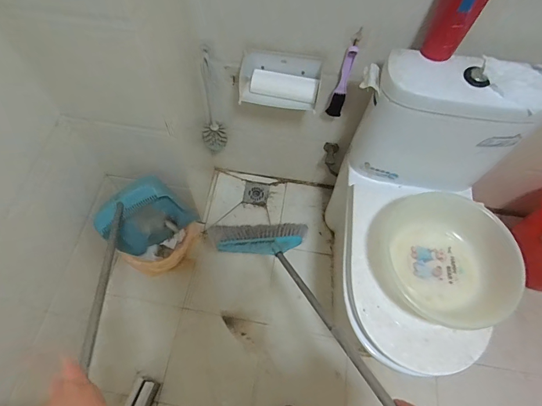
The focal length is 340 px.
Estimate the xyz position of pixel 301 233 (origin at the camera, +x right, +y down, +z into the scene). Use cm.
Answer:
(9.5, 9.7, 106.6)

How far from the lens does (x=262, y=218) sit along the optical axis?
1.432 meters

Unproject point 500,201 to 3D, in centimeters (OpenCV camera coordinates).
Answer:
(105.8, -0.6, 160.4)

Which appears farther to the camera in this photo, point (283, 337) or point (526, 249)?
point (526, 249)

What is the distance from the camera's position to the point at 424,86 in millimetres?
722

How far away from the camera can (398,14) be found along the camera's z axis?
766 millimetres

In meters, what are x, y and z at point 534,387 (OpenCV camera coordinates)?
(0.887, 0.624, 1.174)

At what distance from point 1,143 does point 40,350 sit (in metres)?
0.544

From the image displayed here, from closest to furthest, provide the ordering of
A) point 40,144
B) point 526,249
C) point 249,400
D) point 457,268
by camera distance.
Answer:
1. point 40,144
2. point 457,268
3. point 249,400
4. point 526,249

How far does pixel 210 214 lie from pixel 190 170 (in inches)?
10.75

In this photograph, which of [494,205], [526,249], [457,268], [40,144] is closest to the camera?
[40,144]

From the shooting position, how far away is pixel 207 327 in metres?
1.213

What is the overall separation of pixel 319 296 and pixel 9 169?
3.499 ft

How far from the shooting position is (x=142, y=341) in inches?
44.43

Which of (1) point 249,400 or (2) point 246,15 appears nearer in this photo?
(2) point 246,15

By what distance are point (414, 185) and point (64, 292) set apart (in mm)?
1069

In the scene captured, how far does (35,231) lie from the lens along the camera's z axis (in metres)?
0.827

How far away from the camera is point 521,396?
3.834 ft

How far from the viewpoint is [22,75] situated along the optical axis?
677 millimetres

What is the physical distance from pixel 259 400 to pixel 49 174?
95.4cm

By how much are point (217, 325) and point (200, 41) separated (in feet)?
3.089

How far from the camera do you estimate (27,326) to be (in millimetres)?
823

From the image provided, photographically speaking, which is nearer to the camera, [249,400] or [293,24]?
[293,24]
